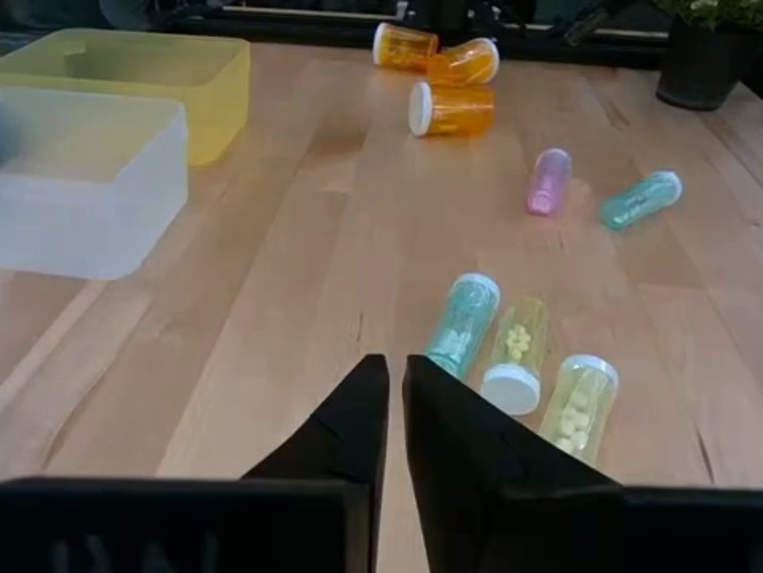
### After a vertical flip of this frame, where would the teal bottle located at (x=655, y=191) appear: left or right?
Right

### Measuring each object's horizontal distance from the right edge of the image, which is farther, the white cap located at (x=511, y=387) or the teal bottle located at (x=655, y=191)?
The white cap

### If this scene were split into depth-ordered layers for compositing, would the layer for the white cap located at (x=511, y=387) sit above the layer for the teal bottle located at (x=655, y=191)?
Yes

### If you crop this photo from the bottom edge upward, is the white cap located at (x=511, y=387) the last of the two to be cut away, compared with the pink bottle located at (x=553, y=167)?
No

